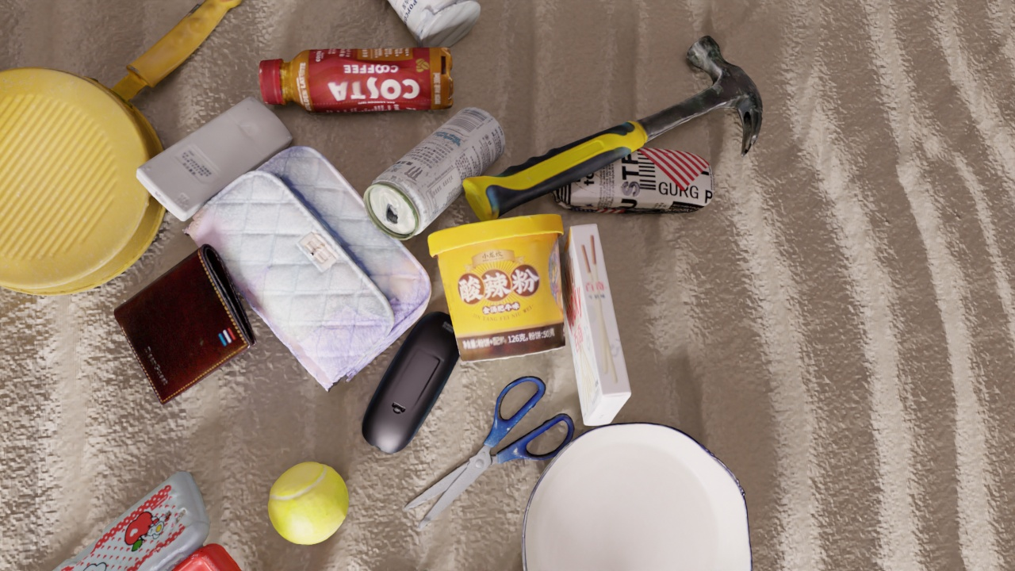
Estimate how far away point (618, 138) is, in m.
0.66
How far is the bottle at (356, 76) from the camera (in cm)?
68.2
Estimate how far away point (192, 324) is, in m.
0.60
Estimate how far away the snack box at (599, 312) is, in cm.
63.2
